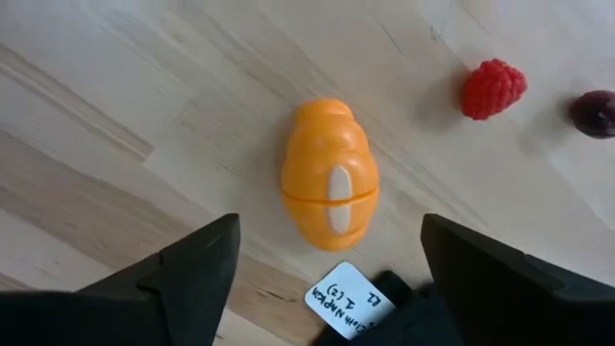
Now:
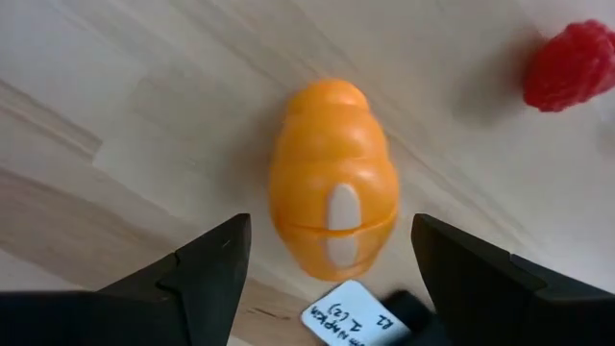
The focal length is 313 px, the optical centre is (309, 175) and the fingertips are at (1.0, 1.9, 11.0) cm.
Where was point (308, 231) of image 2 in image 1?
[314, 203]
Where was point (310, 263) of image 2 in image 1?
[315, 233]
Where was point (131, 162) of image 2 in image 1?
[174, 164]
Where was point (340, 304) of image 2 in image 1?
[337, 284]
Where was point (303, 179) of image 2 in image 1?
[311, 164]
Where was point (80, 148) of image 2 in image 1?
[135, 152]
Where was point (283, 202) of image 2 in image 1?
[293, 185]
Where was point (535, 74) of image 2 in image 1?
[467, 94]
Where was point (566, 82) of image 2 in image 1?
[485, 98]
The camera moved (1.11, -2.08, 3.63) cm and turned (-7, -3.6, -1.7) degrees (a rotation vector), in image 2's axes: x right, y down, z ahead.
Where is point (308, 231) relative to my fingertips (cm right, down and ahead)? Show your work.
Same point in image 1: (314, 203)
Lens distortion: small
With the camera's turn undone = (314, 203) rotated by (7, 3.6, 1.7) degrees = (333, 165)
Disparity in y = 165 - 231 = -66 px
Pixels from centre = 165 - 175 = -10 px
Depth = (focal length * move down - pixels from centre * move ahead) / disparity = (313 * (-2.08) - (-10) * 3.63) / (-66) = (-651.04 - (-36.3)) / (-66) = -614.74 / (-66) = 9.3 cm
Right of the camera = (x - centre x) * depth / focal length = (308 - 309) * 9.3 / 313 = 0.0 cm
Down from the camera = (y - centre y) * depth / focal length = (231 - 175) * 9.3 / 313 = 1.7 cm
From the fingertips = (right, down, depth) - fingertips = (0.0, 1.7, 9.3) - (1.0, 1.9, 11.0) = (-1.0, -0.2, -1.7) cm
Between the fingers? yes
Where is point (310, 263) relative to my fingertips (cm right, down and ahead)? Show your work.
Same point in image 1: (315, 233)
Lens distortion: small
With the camera's turn undone = (315, 233) rotated by (7, 3.6, 1.7) degrees = (333, 195)
Disparity in y = 195 - 263 = -68 px
Pixels from centre = 195 - 175 = 20 px
Depth = (focal length * move down - pixels from centre * move ahead) / disparity = (313 * (-2.08) - 20 * 3.63) / (-68) = (-651.04 - 72.6) / (-68) = -723.64 / (-68) = 10.6 cm
Right of the camera = (x - centre x) * depth / focal length = (310 - 309) * 10.6 / 313 = 0.0 cm
Down from the camera = (y - centre y) * depth / focal length = (263 - 175) * 10.6 / 313 = 3.0 cm
From the fingertips = (right, down, depth) - fingertips = (0.0, 3.0, 10.6) - (1.0, 1.9, 11.0) = (-1.0, 1.1, -0.4) cm
Between the fingers? yes
